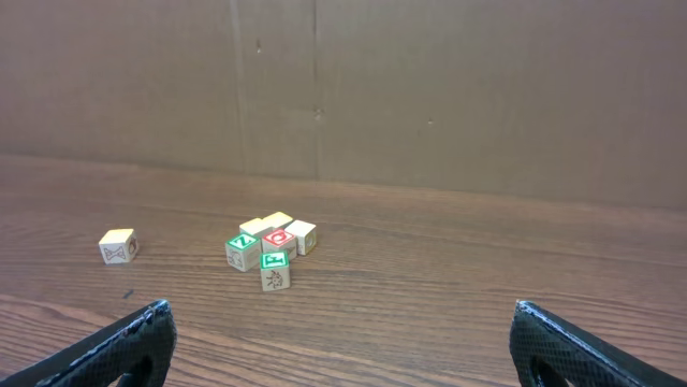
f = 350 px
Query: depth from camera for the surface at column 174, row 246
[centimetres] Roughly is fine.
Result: 45 centimetres.
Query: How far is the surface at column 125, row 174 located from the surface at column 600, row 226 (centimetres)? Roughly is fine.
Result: 83 centimetres.
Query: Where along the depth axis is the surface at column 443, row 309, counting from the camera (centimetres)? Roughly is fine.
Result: 36 centimetres.
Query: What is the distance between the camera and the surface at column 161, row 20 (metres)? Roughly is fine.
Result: 0.60 metres.
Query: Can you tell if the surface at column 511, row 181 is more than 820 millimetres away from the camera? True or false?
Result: False.
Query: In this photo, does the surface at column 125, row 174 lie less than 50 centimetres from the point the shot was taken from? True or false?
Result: False.
